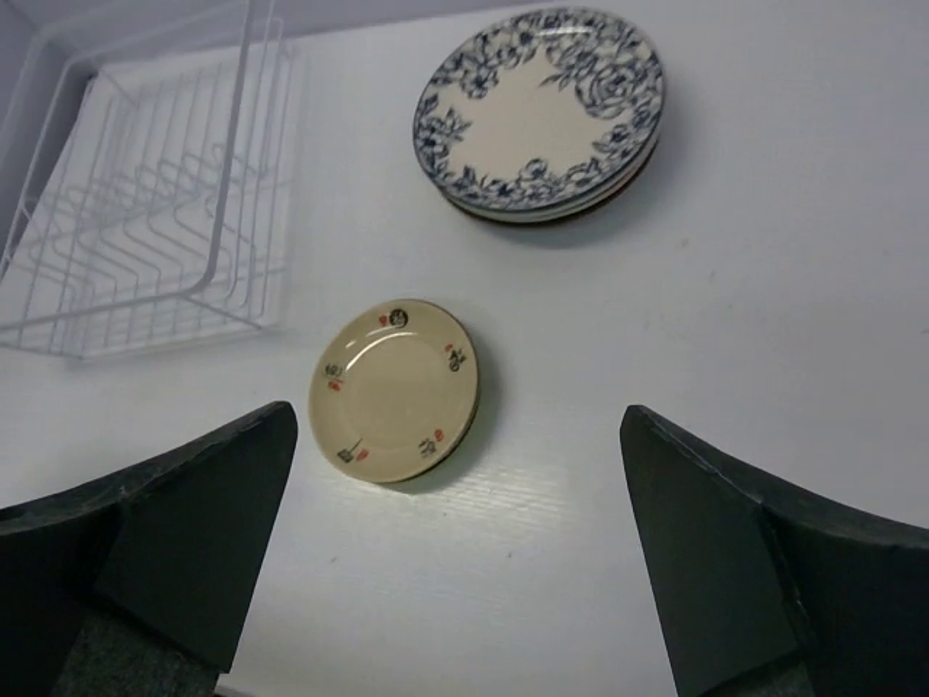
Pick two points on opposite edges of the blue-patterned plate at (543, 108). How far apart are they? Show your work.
Real size ≈ 21.7 cm
Edge pixels: (426, 172), (652, 47)
Size in pixels = sqrt((652 - 426)^2 + (172 - 47)^2) = 258 px
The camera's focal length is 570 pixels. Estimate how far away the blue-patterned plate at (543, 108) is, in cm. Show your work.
Distance = focal length * real size / size in pixels = 570 * 21.7 / 258 = 47.9 cm
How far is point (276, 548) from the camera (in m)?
0.48
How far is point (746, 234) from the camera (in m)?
0.46
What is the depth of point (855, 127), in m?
0.46
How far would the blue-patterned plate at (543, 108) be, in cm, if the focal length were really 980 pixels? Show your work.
Distance = focal length * real size / size in pixels = 980 * 21.7 / 258 = 82.4 cm
